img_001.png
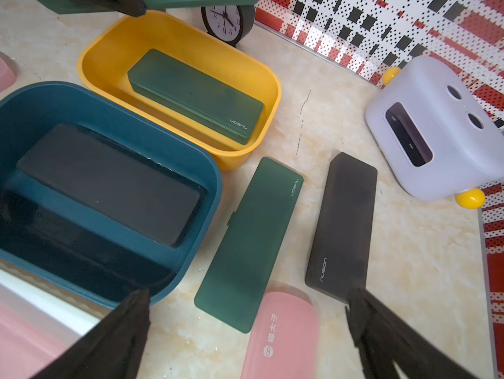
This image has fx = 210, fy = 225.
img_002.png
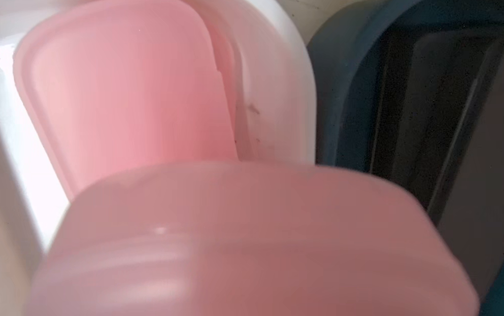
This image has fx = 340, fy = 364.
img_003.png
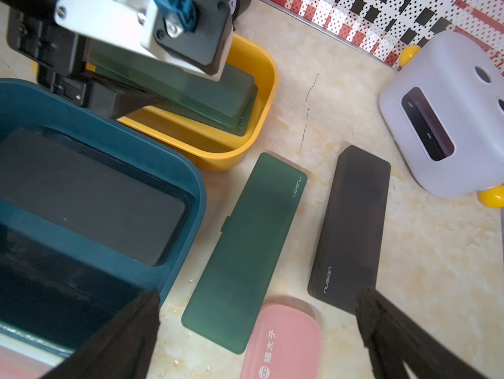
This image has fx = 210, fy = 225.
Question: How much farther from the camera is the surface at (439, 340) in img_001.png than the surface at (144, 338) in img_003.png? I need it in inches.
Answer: 8.3 inches

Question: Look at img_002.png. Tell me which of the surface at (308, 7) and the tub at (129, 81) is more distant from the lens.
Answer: the surface at (308, 7)

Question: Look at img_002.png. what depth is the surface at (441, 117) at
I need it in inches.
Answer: around 7.4 inches

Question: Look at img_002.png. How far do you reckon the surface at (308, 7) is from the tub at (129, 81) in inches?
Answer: around 4.1 inches

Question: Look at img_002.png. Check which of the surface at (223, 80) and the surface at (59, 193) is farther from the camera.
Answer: the surface at (59, 193)

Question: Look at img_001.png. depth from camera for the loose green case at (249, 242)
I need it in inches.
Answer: around 10.4 inches

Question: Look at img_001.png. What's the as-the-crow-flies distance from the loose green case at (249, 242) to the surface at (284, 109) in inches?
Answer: around 9.4 inches

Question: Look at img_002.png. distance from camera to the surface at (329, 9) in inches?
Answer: around 7.4 inches

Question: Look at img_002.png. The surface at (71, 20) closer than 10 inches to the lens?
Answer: yes

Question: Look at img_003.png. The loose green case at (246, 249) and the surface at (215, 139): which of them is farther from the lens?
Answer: the surface at (215, 139)

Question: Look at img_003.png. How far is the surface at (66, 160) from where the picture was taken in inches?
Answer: around 8.9 inches

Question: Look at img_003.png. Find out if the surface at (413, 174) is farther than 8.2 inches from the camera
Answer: yes

